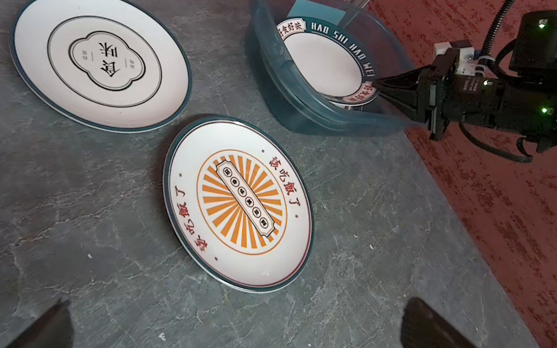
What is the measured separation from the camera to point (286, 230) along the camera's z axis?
387 millimetres

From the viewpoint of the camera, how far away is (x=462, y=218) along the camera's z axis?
734 millimetres

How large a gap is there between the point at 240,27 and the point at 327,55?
14.8 centimetres

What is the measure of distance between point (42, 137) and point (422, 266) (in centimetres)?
50.1

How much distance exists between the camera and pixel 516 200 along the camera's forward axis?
66.8 cm

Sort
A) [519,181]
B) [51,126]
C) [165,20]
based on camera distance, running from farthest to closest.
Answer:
[519,181], [165,20], [51,126]

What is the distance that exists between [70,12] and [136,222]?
23.2 cm

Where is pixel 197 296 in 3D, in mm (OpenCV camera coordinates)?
(-72, 98, 299)

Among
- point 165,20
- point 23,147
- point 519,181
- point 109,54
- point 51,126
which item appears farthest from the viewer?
point 519,181

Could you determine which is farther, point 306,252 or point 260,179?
point 260,179

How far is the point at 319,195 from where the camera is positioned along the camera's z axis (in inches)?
18.03

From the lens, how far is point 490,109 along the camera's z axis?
41.1 centimetres

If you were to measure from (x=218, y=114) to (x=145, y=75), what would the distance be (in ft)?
0.323

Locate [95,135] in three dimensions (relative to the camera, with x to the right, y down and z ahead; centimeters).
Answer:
(-17.4, -3.4, 29.9)

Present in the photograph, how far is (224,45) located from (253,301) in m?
0.329

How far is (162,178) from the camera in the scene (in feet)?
1.071

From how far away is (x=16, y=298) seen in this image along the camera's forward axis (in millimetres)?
217

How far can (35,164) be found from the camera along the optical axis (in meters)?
0.255

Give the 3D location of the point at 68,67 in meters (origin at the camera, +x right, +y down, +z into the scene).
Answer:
(-0.211, -0.099, 0.303)

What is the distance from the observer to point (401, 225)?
54.2cm

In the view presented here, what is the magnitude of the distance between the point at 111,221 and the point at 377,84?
0.397 m

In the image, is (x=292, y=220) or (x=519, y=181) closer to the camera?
(x=292, y=220)

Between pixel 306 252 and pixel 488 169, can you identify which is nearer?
pixel 306 252
